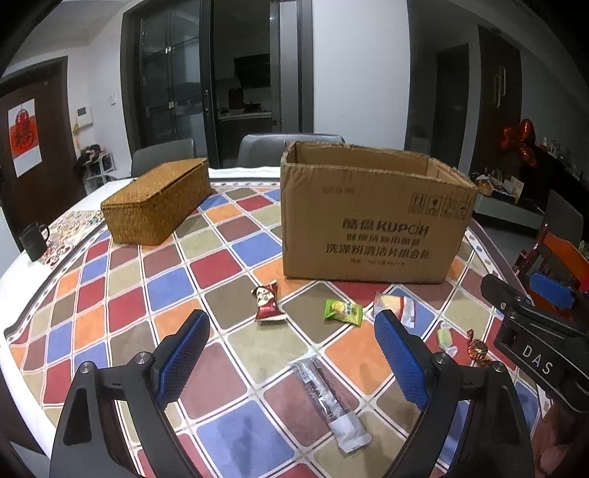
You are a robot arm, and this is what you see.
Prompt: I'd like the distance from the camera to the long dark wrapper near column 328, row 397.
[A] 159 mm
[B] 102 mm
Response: [A] 159 mm

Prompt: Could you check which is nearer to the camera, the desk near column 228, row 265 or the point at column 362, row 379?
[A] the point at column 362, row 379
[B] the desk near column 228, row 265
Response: [A] the point at column 362, row 379

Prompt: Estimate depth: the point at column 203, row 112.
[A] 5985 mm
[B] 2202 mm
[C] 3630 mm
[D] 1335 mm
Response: [D] 1335 mm

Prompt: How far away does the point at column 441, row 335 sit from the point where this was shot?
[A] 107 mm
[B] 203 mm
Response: [B] 203 mm

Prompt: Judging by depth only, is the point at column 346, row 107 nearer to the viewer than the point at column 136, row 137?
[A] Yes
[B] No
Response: [A] Yes

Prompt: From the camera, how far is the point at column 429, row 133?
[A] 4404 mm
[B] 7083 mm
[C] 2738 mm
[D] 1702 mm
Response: [C] 2738 mm

